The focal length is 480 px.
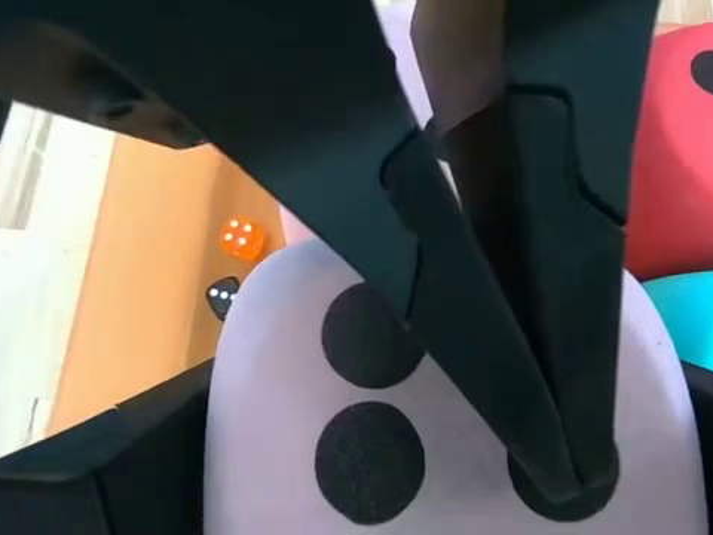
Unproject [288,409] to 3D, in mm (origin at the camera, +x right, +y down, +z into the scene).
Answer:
(-10, 22, 74)

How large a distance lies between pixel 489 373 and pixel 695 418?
49 millimetres

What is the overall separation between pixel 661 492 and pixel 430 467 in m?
0.04

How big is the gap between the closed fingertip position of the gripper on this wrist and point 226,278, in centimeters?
12.0

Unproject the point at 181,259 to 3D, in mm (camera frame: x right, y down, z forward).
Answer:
(-75, -3, 216)

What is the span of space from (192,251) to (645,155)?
0.586 feet

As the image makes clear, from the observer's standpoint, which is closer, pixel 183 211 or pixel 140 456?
pixel 140 456

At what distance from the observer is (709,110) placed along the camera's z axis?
13.5 centimetres

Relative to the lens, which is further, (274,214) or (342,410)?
(274,214)

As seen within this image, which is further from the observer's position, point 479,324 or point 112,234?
point 112,234

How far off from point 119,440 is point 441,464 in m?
0.04

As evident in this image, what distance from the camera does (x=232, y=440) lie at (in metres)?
0.07

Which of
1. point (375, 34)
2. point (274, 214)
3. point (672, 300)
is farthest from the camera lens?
point (274, 214)

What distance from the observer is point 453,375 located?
53 mm

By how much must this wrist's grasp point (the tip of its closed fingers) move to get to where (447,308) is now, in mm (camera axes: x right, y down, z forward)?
(-10, -16, -58)

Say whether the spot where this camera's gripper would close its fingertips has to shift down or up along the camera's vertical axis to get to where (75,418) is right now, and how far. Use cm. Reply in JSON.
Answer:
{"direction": "down", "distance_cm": 3.9}

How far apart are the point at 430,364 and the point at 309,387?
19 millimetres

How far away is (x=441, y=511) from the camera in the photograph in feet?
0.23

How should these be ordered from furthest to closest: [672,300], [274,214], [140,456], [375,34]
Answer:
[274,214]
[672,300]
[140,456]
[375,34]

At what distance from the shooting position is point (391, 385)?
0.240ft

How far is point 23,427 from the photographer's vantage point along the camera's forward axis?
0.648ft

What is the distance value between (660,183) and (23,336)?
0.24m

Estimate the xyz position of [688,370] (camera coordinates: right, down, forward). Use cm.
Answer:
(6.0, 1.9, 8.2)

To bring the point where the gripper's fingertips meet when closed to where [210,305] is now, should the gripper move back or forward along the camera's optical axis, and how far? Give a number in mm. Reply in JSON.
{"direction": "forward", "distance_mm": 98}

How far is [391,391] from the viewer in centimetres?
7.3

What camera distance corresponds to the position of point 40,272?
217mm

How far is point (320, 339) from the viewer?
7.6cm
